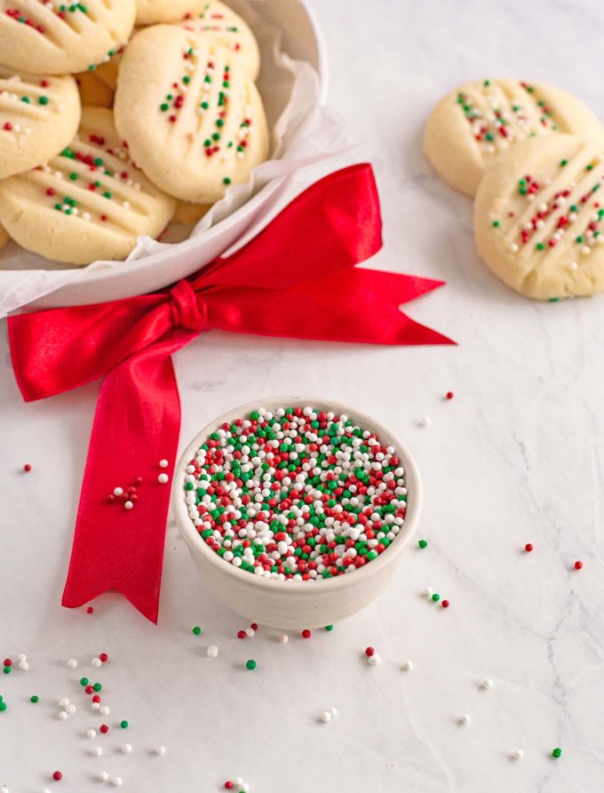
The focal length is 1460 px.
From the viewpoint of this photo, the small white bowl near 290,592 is 0.344 m away.
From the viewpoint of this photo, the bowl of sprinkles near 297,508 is 0.363 m away.
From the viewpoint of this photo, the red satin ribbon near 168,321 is 0.427 m away.
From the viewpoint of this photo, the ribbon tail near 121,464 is 0.404 m away.
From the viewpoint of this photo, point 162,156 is 0.418 m away.
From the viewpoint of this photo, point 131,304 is 0.425 m away.
